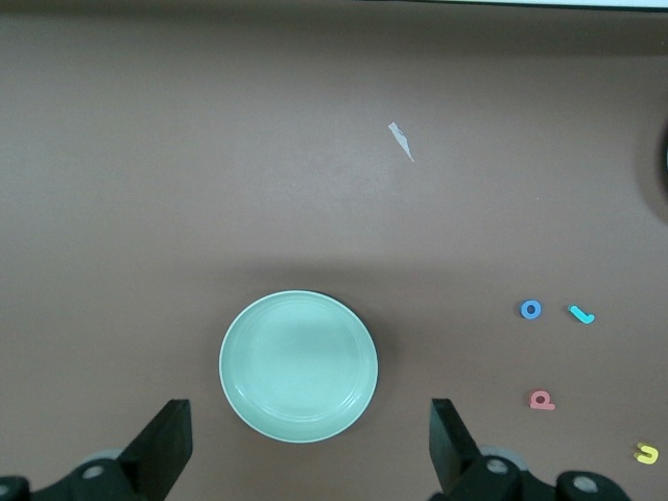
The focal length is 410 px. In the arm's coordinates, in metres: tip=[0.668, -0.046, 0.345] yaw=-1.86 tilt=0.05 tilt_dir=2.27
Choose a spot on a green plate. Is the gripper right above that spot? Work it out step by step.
Green plate: pixel (299, 365)
Spot straight below the gripper: (337, 267)
Gap right in the picture ~ -0.051 m
Gap up in the picture ~ -0.126 m
Picture right, in the arm's axes = (cos(yaw), sin(yaw)) = (cos(-1.86), sin(-1.86)) = (-0.285, -0.958)
Picture up, in the arm's axes = (-sin(yaw), cos(yaw)) = (0.958, -0.285)
Move = gap right * picture right + gap up * picture up = -0.051 * (-0.285, -0.958) + (-0.126) * (0.958, -0.285) = (-0.106, 0.085) m
Target = tip + move = (0.668, -0.046) + (-0.106, 0.085) = (0.562, 0.039) m
Distance to move = sqrt((-0.106)**2 + 0.085**2) = 0.136 m
Lined up (within 0.02 m)? 0.136 >= 0.02, so no
